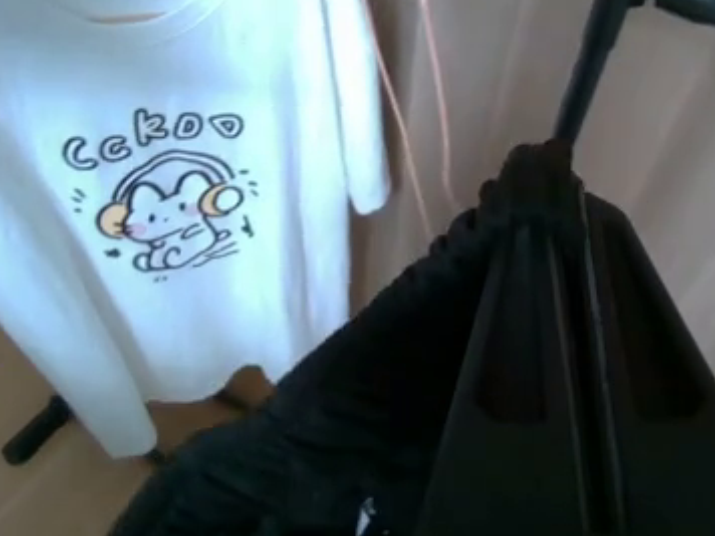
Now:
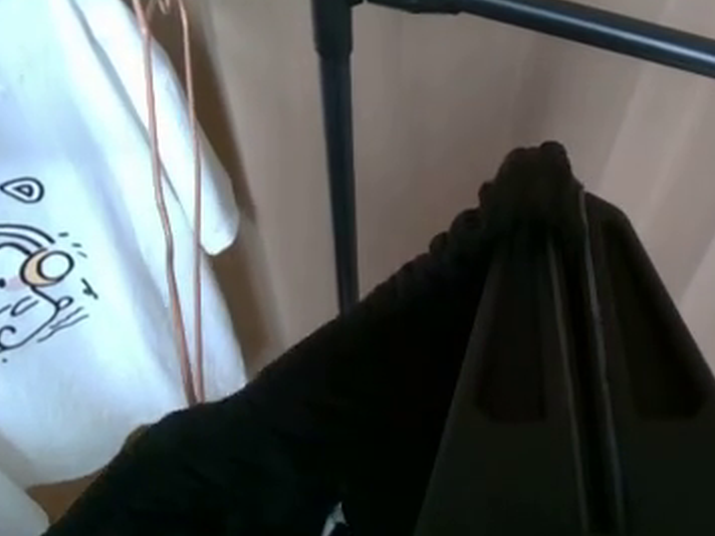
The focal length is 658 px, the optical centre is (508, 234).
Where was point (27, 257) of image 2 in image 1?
[208, 187]
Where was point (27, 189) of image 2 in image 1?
[229, 125]
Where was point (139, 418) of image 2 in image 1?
[251, 356]
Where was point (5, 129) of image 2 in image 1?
[230, 68]
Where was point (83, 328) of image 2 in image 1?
[230, 261]
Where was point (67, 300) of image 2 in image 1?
[226, 233]
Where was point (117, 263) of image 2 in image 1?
[280, 207]
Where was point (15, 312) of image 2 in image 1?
[184, 235]
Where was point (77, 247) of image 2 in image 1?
[251, 186]
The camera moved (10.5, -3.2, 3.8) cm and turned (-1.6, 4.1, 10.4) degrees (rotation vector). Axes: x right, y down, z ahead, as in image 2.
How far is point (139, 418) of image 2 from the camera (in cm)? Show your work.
Match in image 1: (251, 356)
Lens distortion: small
With the camera's turn undone = (251, 356) rotated by (1.6, -4.1, -10.4) degrees = (223, 390)
Shift in x = 223 − 139 = 84 px
Pixels from centre = 223 − 508 = -285 px
Depth = (focal length × move right − pixels from centre × move ahead) / shift = (658 × 10.5 − (-285) × 3.8) / 84 = (6909 − (-1083)) / 84 = 7992 / 84 = 95.1 cm
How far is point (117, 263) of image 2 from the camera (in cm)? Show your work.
Match in image 1: (280, 207)
Lens distortion: small
With the camera's turn undone = (280, 207) rotated by (1.6, -4.1, -10.4) degrees = (223, 235)
Shift in x = 223 − 117 = 106 px
Pixels from centre = 223 − 508 = -285 px
Depth = (focal length × move right − pixels from centre × move ahead) / shift = (658 × 10.5 − (-285) × 3.8) / 106 = (6909 − (-1083)) / 106 = 7992 / 106 = 75.4 cm
